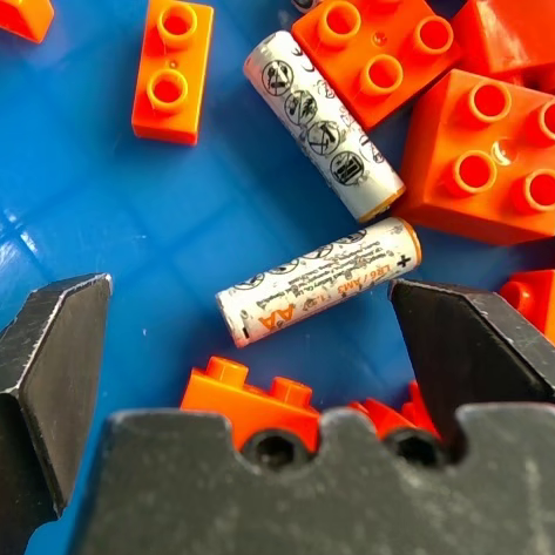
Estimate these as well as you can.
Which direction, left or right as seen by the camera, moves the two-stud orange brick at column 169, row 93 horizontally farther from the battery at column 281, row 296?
left
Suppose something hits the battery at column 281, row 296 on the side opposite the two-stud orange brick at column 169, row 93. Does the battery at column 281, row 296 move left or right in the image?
left
